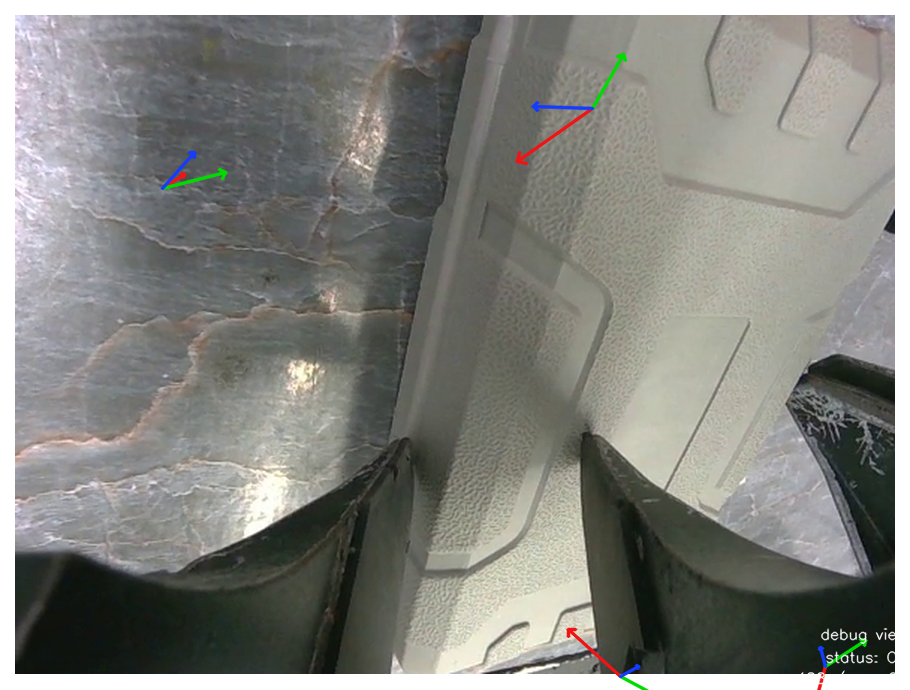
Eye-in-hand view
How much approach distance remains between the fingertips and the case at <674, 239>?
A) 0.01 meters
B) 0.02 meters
B

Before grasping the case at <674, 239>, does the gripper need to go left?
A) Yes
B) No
B

